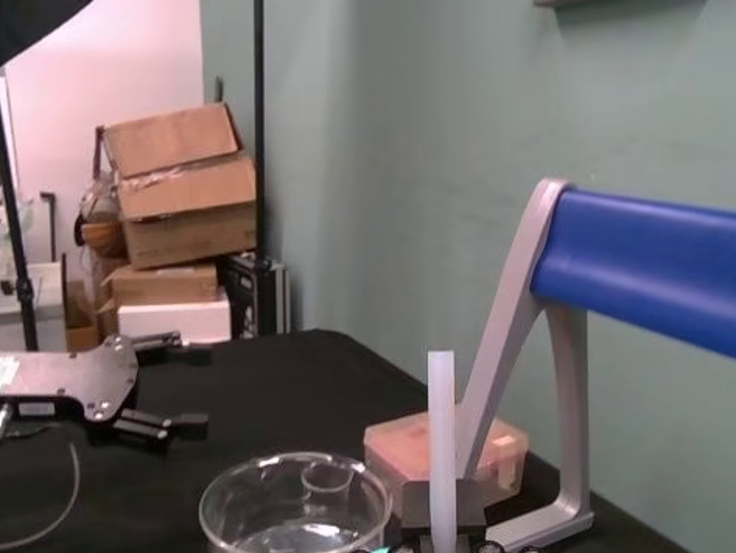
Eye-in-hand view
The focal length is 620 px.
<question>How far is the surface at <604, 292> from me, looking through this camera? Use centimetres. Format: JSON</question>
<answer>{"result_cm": 33.9}</answer>
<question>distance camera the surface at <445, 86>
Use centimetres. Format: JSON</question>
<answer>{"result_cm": 111.3}</answer>
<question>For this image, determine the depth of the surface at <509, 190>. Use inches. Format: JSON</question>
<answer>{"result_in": 38.9}</answer>
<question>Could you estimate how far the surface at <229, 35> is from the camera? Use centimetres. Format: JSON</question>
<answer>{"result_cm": 228.3}</answer>
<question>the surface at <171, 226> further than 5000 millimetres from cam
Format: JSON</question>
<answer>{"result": false}</answer>
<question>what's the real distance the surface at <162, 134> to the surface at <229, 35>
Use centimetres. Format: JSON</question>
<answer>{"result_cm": 66.0}</answer>
